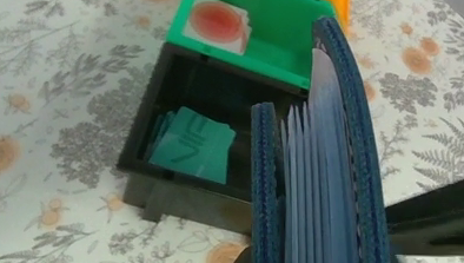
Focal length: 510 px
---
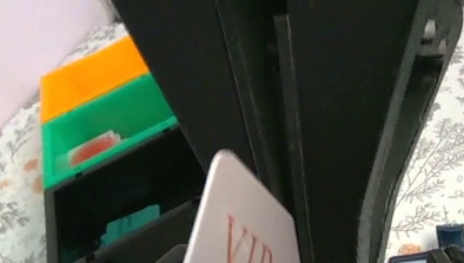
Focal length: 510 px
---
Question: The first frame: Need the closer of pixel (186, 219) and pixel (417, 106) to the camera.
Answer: pixel (186, 219)

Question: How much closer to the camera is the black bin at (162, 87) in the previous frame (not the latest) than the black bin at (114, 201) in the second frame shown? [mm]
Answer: 120

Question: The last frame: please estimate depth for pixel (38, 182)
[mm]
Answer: 664

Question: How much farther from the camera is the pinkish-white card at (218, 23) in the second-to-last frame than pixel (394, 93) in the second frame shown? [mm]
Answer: 427

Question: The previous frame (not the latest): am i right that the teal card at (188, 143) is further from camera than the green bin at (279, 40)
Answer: Nope

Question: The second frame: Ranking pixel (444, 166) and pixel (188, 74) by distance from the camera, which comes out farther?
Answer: pixel (444, 166)

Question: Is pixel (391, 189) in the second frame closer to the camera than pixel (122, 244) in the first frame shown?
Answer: Yep

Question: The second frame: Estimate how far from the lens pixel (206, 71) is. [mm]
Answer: 84

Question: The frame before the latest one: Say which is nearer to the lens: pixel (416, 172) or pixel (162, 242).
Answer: pixel (162, 242)

